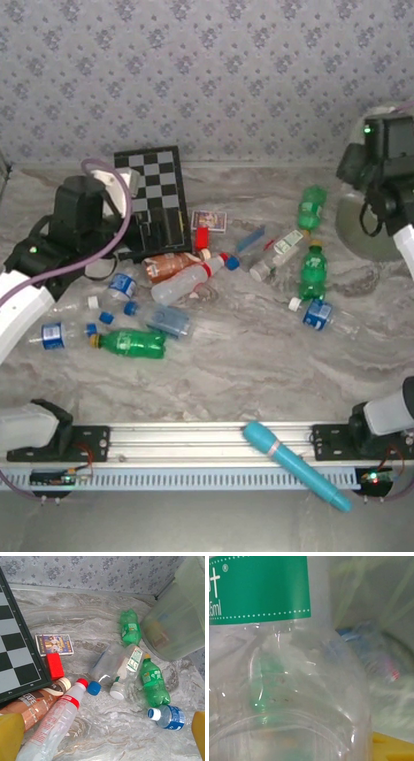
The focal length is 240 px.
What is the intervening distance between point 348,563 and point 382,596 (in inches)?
3.73

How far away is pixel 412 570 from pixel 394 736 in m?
0.270

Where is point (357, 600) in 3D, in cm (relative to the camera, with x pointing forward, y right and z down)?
(43.6, 7.8, -10.2)

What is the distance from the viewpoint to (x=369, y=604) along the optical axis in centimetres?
44.8

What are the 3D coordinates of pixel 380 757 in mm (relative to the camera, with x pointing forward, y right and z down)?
(72, 19, 28)

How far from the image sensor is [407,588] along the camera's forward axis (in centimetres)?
39.7

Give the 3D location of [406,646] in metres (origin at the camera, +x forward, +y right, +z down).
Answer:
(0.482, 0.175, -0.023)

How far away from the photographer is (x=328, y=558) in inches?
13.67

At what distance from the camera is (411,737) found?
1.435 feet

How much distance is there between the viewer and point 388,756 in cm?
7.4

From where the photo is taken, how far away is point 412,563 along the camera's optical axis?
36.3 centimetres

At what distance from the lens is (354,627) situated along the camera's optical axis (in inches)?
20.14

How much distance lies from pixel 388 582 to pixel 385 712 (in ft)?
0.726

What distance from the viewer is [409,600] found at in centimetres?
41.1

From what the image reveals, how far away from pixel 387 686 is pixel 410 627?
0.113m

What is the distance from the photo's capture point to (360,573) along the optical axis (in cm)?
38.8

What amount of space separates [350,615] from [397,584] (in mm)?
98
